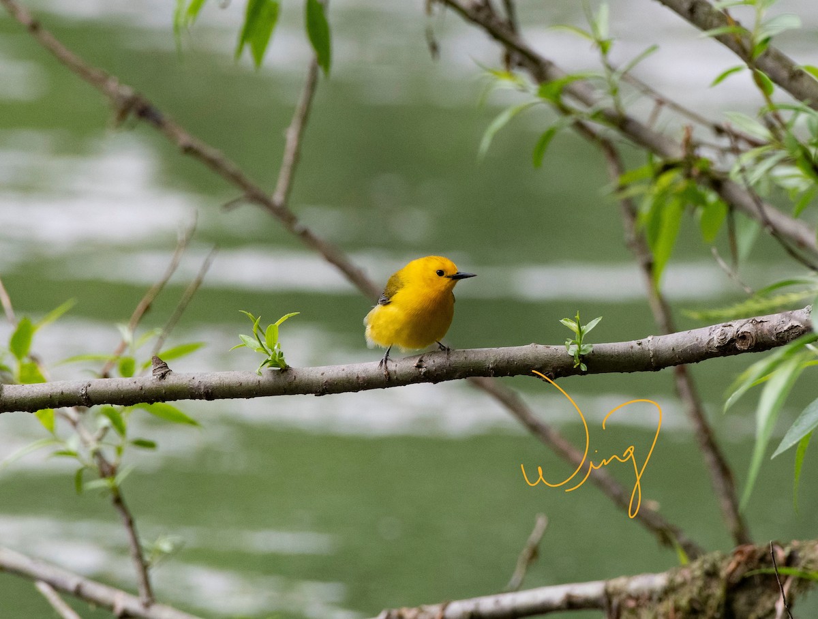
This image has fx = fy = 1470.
the narrow willow leaf seen at (x=769, y=414) depth value	67.2 cm
the narrow willow leaf seen at (x=769, y=414) physical width	1.0 cm
est. length of the narrow willow leaf seen at (x=769, y=414)	7.5 cm
